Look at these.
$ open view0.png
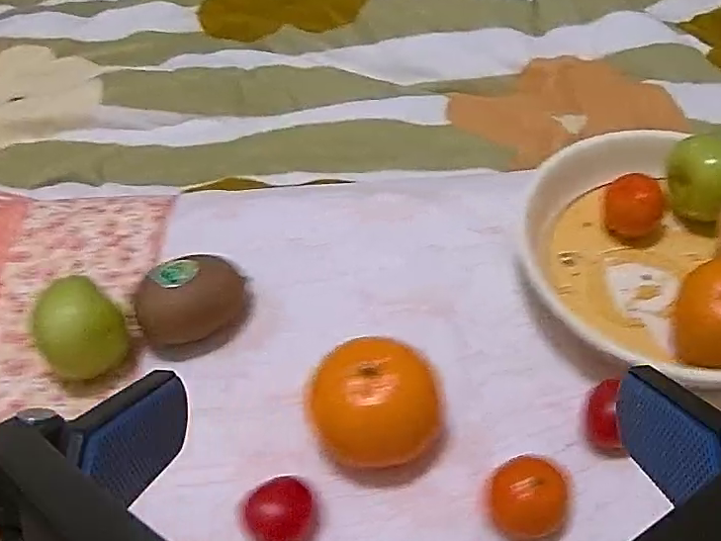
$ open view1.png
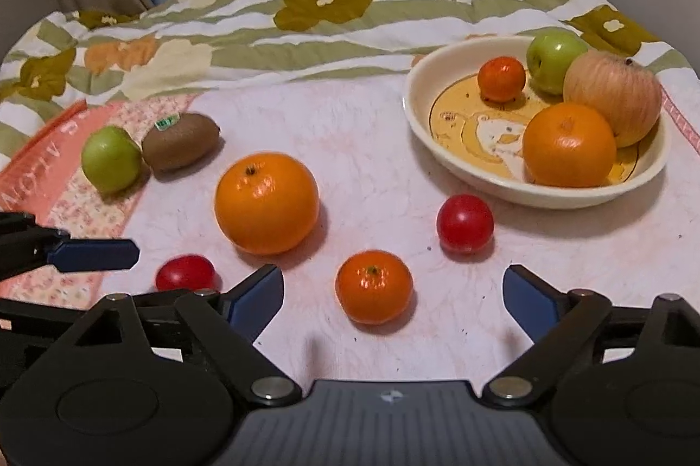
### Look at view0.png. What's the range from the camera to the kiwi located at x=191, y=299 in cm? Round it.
The depth is 36cm.

